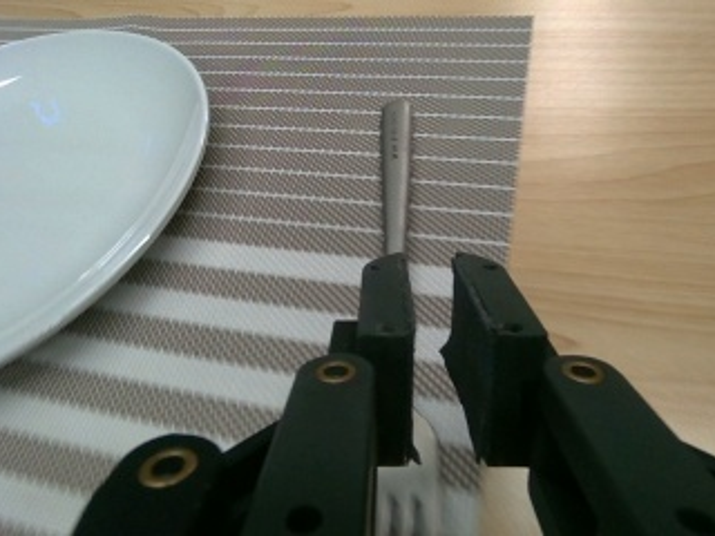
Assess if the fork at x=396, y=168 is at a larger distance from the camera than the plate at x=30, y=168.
No.
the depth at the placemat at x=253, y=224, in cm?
About 18.8 cm.
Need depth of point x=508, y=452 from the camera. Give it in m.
About 0.078 m.
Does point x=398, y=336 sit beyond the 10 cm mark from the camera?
No.
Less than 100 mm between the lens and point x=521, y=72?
No.
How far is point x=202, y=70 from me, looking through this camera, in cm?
About 25.4 cm.
